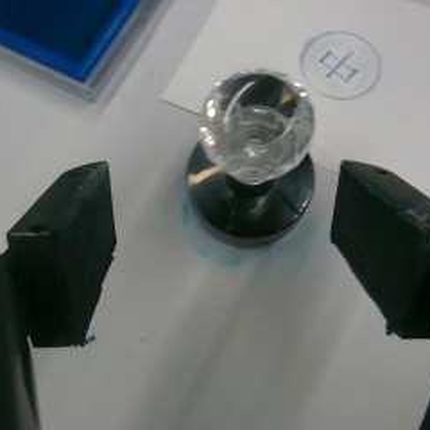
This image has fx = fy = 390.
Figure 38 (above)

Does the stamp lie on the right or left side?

right

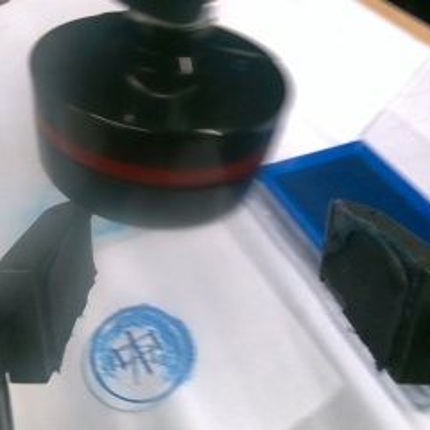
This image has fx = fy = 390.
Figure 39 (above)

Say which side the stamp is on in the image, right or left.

left

